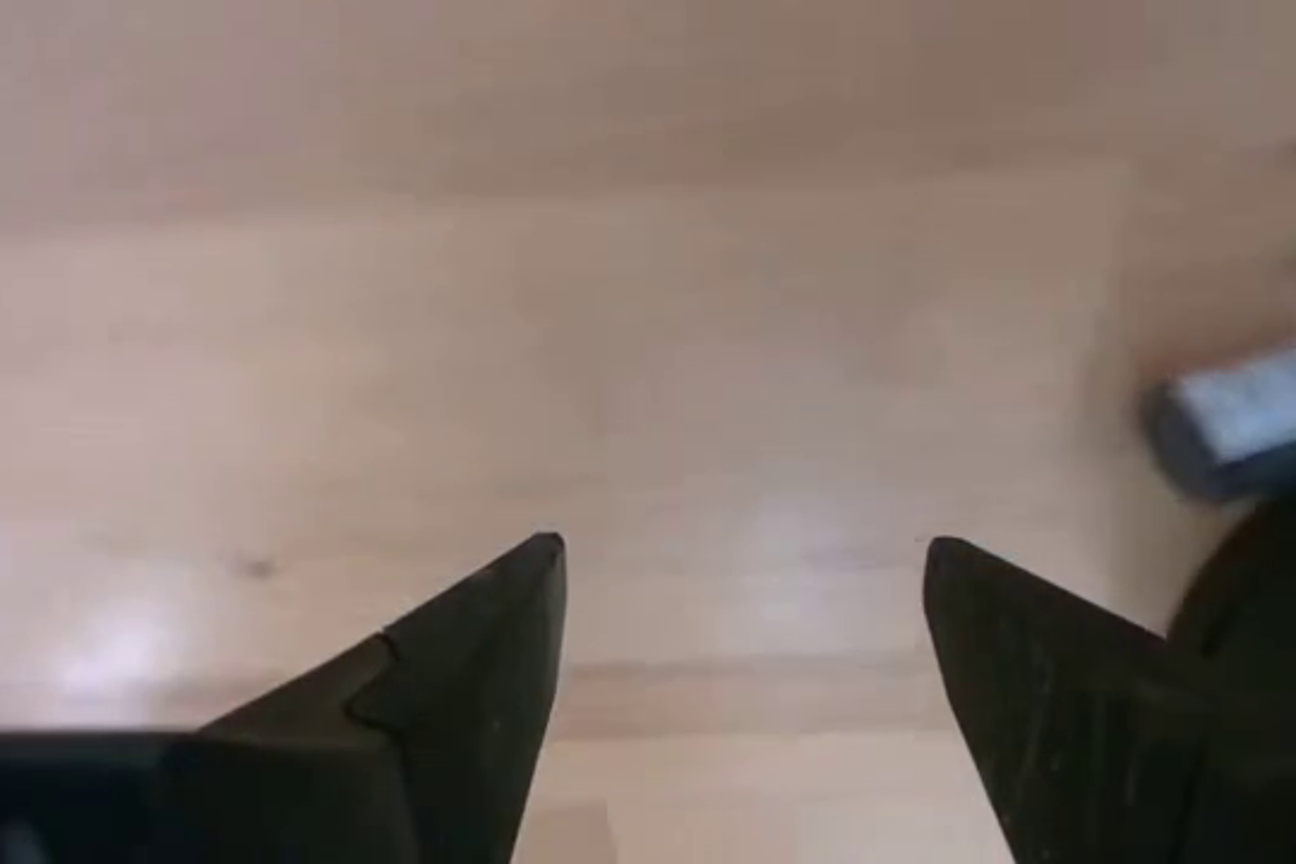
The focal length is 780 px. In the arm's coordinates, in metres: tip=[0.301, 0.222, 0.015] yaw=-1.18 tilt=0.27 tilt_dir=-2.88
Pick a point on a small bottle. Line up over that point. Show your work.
Small bottle: pixel (1290, 418)
Where the gripper would land: (752, 472)
Gap right in the picture: about 0.070 m
Gap up in the picture: about 0.020 m
Picture right, in the arm's axes = (cos(yaw), sin(yaw)) = (cos(-1.18), sin(-1.18)) = (0.381, -0.925)
Picture up, in the arm's axes = (-sin(yaw), cos(yaw)) = (0.925, 0.381)
Move = gap right * picture right + gap up * picture up = 0.070 * (0.381, -0.925) + 0.020 * (0.925, 0.381) = (0.045, -0.057) m
New position = tip + move = (0.301, 0.222) + (0.045, -0.057) = (0.346, 0.165) m
Distance to move = sqrt(0.045^2 + (-0.057)^2) = 0.073 m
Lined up already (within 0.02 m)? 0.073 >= 0.02, so no
